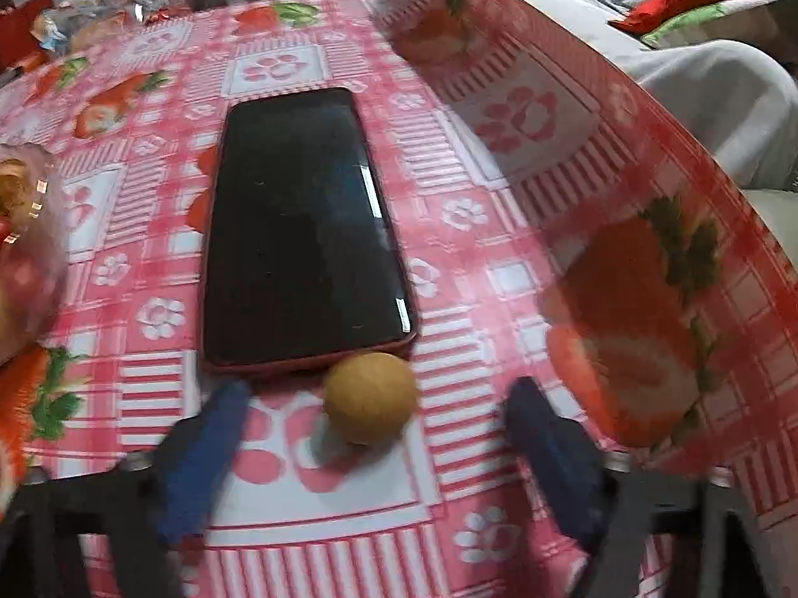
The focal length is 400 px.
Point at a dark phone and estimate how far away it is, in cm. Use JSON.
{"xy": [303, 274], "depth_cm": 13.7}
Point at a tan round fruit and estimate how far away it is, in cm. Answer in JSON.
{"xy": [371, 395], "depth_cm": 9.9}
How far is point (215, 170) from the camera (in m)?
0.169
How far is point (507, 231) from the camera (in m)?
0.159
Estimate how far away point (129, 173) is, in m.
0.184
